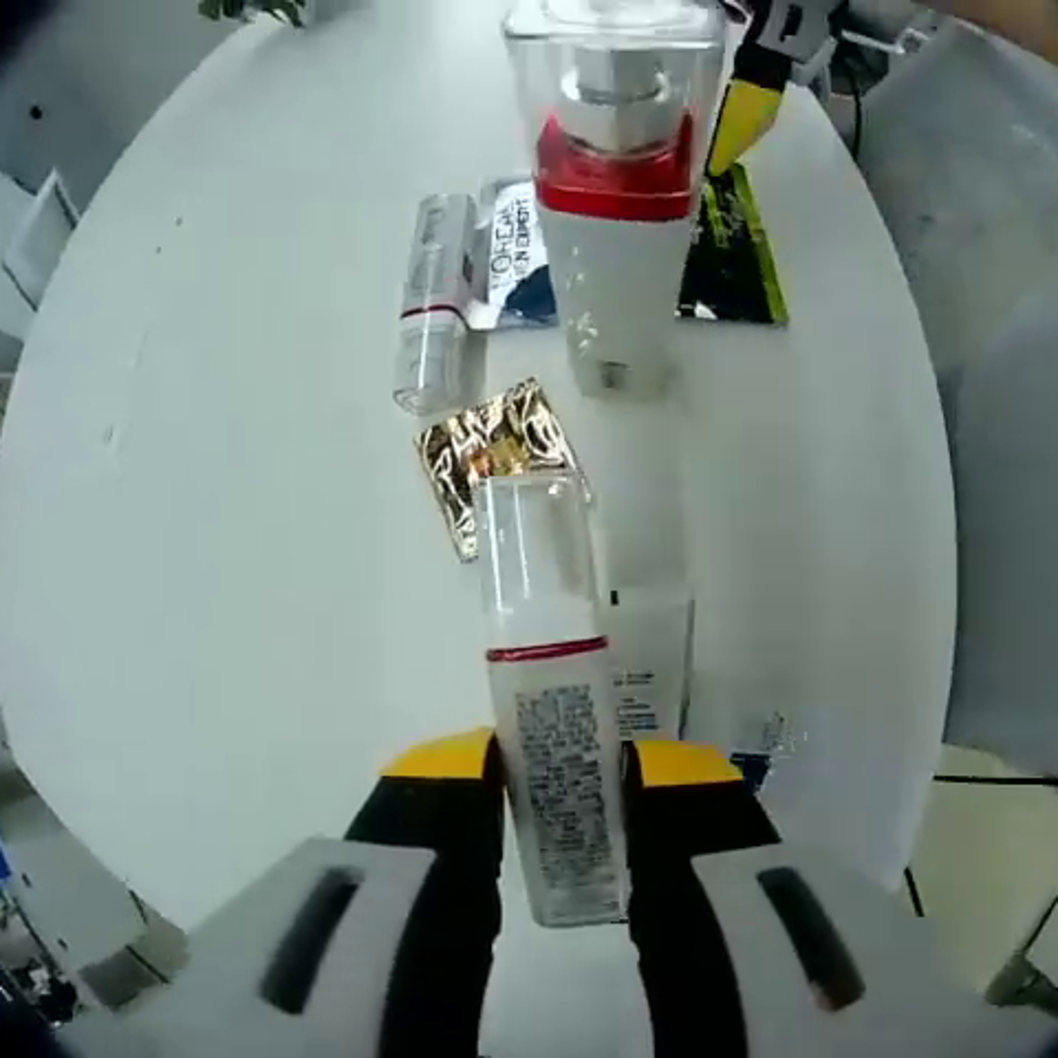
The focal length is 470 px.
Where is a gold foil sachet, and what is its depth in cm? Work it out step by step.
Location: (490, 452)
Endpoints: (439, 499), (563, 432)
Apparent span = √((563 − 439)² + (499 − 432)²) = 141 px
Actual span ≈ 6.4 cm
Depth = focal length × actual span ÷ apparent span = 470 × 6.4 ÷ 141 = 21.3 cm
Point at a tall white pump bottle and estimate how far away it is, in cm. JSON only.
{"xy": [609, 221], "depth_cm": 8.7}
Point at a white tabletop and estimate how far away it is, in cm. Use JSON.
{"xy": [197, 508], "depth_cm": 22.9}
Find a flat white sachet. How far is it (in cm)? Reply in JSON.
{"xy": [651, 657], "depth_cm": 18.1}
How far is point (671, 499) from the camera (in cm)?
19.8
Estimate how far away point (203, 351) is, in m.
0.242
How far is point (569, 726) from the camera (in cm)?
9.3
